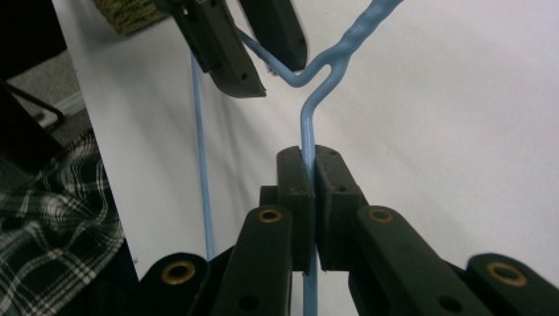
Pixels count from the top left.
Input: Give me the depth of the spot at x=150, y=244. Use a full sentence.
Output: The camera's distance to the spot at x=150, y=244 comes out to 19.5 centimetres.
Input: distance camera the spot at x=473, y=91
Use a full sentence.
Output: The spot at x=473, y=91 lies at roughly 20.9 centimetres from the camera.
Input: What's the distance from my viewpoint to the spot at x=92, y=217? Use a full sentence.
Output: The distance from the camera to the spot at x=92, y=217 is 28.4 centimetres.
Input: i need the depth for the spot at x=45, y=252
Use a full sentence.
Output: From the viewpoint of this photo, the spot at x=45, y=252 is 22.5 centimetres away.
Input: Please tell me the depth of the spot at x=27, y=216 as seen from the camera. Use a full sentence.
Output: Measured from the camera, the spot at x=27, y=216 is 27.8 centimetres away.
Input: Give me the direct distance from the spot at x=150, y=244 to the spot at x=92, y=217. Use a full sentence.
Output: Between the spot at x=150, y=244 and the spot at x=92, y=217, the distance is 13.3 centimetres.
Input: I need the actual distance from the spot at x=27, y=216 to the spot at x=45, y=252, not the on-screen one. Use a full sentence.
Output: Measured point to point, the spot at x=27, y=216 and the spot at x=45, y=252 are 8.3 centimetres apart.
